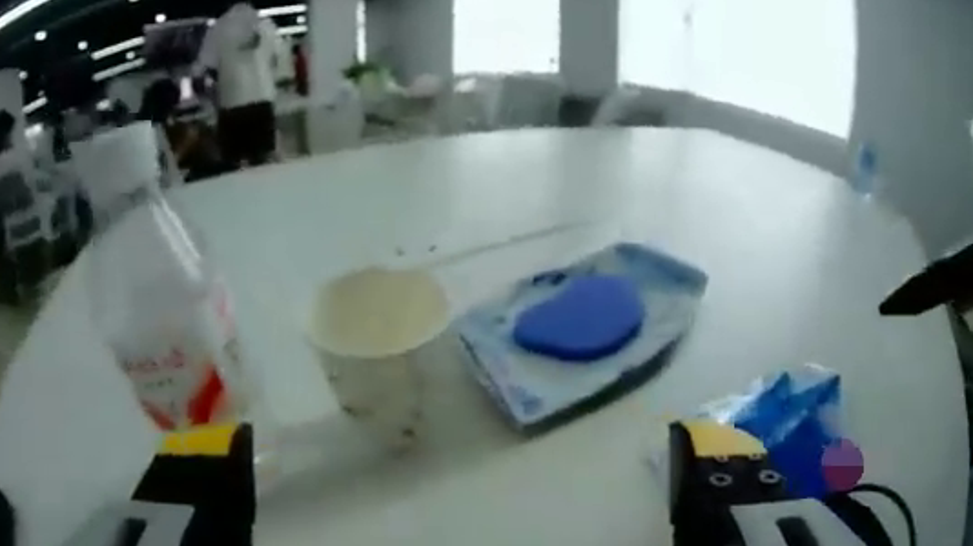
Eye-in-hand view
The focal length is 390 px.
Question: If the bottle at pixel (161, 308) is struck on the side facing toward the paper cup, which way does it get knocked from the camera's view, left or right?
Answer: Left.

Question: If the paper cup is dragged toward the bottle at pixel (161, 308), which side of the paper cup trails, left or right?
Answer: Right.

